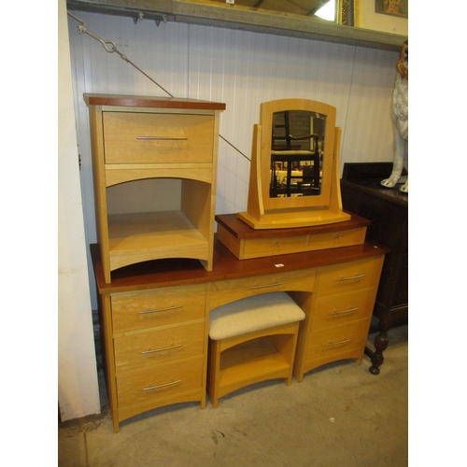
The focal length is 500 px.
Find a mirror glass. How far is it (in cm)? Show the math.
Location: (296, 153)
Edge pixels: (292, 196), (301, 110)
Size in the image = sqrt((301 - 292)^2 + (196 - 110)^2) = 86 px
True size ≈ 40.0 cm
Distance from the camera = focal length * true size / size in the image = 500 * 40.0 / 86 = 232.6 cm
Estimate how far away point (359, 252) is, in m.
2.38
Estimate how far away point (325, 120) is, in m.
2.34
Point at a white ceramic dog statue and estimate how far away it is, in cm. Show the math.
Location: (400, 122)
Edge pixels: (400, 190), (407, 40)
Size in the image = sqrt((407 - 400)^2 + (190 - 40)^2) = 150 px
True size ≈ 72.4 cm
Distance from the camera = focal length * true size / size in the image = 500 * 72.4 / 150 = 241.3 cm
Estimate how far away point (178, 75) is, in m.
2.31
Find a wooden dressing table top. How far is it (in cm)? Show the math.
Location: (222, 267)
Edge pixels: (96, 278), (388, 250)
Size in the image = sqrt((388 - 96)^2 + (278 - 250)^2) = 293 px
True size ≈ 123.8 cm
Distance from the camera = focal length * true size / size in the image = 500 * 123.8 / 293 = 211.3 cm
